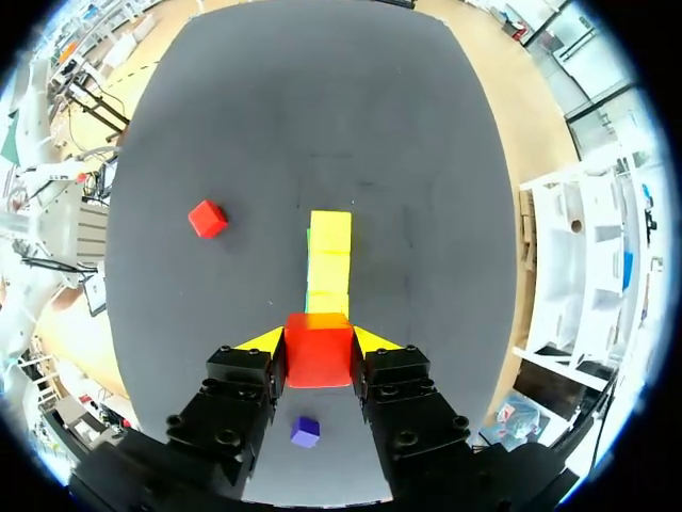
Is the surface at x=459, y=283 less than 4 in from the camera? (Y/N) N
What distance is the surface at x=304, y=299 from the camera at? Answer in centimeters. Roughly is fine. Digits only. 25
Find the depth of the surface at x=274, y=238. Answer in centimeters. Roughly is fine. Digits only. 25
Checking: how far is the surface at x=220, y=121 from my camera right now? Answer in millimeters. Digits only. 254
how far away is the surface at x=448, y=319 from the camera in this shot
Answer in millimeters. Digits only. 262
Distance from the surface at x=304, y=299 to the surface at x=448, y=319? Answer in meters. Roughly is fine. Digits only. 0.19
